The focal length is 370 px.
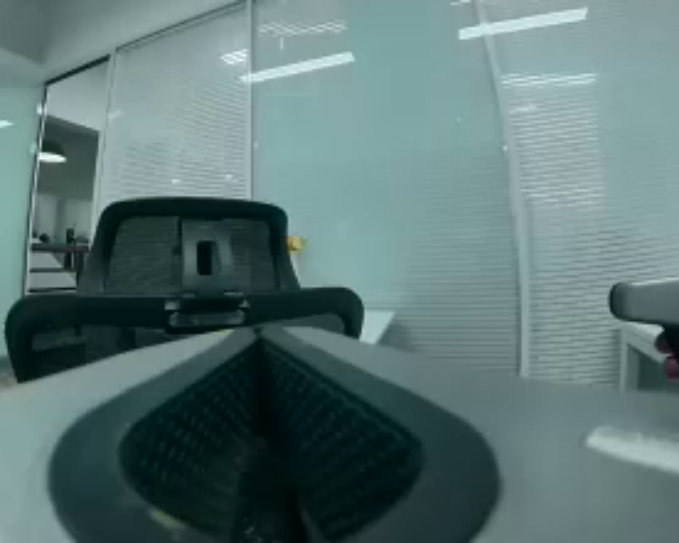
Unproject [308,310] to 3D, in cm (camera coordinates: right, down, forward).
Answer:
(-4.3, 5.7, 54.9)

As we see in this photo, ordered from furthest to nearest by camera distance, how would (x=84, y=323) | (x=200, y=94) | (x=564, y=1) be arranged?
1. (x=200, y=94)
2. (x=564, y=1)
3. (x=84, y=323)

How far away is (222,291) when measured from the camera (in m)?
0.434

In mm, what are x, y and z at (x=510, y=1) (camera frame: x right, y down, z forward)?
(767, -1020, 1241)

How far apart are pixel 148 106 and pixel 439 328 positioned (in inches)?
72.24

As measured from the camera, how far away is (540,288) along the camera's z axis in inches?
53.32

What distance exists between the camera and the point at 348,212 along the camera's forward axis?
1.509m

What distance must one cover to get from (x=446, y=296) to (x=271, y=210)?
103.8 cm

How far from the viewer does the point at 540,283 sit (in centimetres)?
135.1

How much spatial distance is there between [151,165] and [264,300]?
1668 millimetres

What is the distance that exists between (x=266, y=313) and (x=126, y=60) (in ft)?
7.259

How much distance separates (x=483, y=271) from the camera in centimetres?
139.8

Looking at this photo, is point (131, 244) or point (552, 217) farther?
point (552, 217)

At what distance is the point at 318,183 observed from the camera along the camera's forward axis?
1.530 meters

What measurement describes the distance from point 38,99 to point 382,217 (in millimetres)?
2737

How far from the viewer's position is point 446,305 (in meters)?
1.446

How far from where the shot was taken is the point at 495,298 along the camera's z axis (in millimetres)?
1397

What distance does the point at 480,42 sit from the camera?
4.257 ft

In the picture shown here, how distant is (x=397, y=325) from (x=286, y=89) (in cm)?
111.1

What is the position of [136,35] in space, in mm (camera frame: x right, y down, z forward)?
(-1218, -1419, 1719)

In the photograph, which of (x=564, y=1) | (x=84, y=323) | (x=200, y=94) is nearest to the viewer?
(x=84, y=323)

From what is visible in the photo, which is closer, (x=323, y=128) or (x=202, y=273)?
(x=202, y=273)

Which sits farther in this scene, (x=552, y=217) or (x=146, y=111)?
(x=146, y=111)
